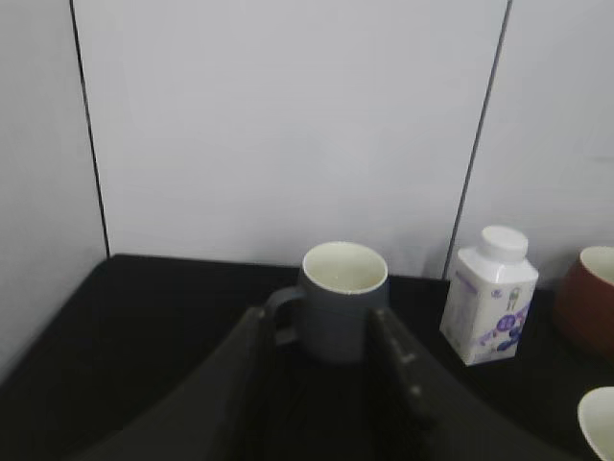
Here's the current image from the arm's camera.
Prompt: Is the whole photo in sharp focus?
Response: No, the dark shapes at the bottom centre are blurry.

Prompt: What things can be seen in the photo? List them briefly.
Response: Cups, a small white bottle, a dark surface, pale panels

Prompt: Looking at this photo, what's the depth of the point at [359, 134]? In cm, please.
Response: 49.0 cm.

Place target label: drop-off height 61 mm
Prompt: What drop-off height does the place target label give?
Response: 61 mm

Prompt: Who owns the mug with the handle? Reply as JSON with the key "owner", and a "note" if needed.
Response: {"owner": null, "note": "The photo can't show who owns the mug."}

